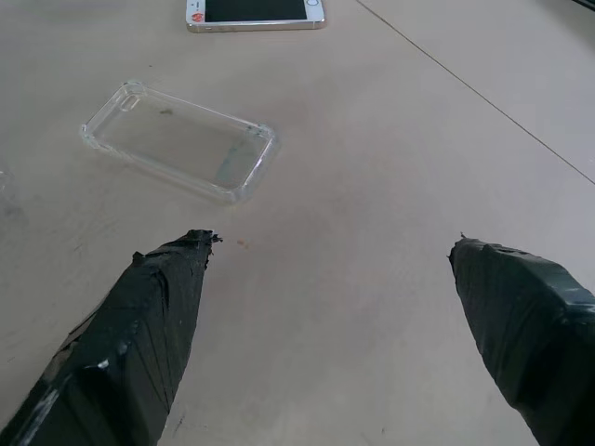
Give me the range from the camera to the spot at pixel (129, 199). 22.8 centimetres
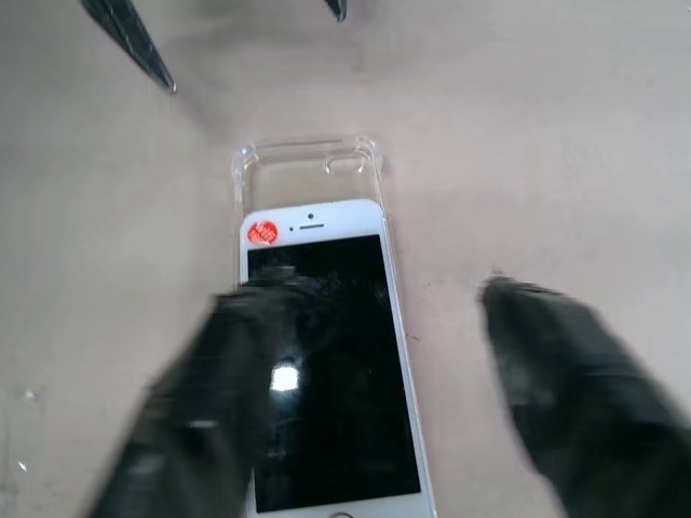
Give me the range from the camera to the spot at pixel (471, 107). 18.9 centimetres
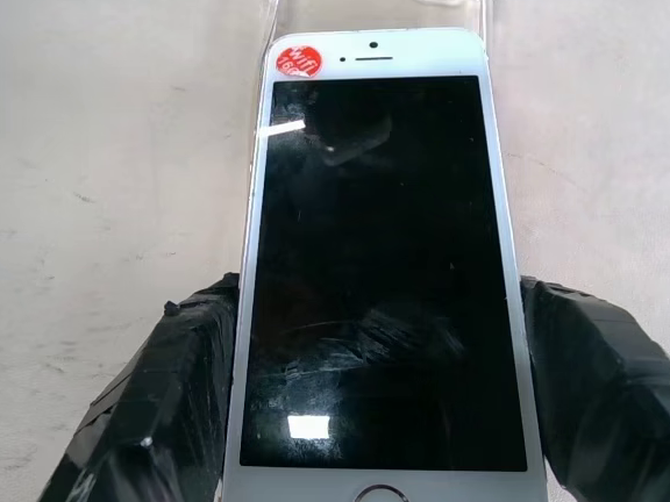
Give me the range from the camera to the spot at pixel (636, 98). 13.8 centimetres
